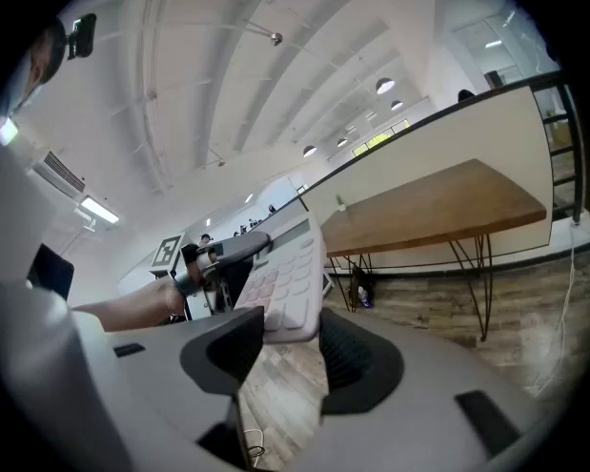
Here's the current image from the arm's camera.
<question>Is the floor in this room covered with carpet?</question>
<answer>No, the floor has a wood-plank look.</answer>
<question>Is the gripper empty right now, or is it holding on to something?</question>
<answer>It is holding something between its two dark jaws.</answer>
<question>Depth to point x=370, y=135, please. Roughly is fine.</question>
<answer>198 in</answer>
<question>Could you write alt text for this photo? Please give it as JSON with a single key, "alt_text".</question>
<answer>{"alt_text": "Fisheye view of a gripper holding a pale calculator in a bright room with a white ceiling, a wooden table on thin metal legs and a wood-look floor."}</answer>
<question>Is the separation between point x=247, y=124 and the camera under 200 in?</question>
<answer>Yes</answer>
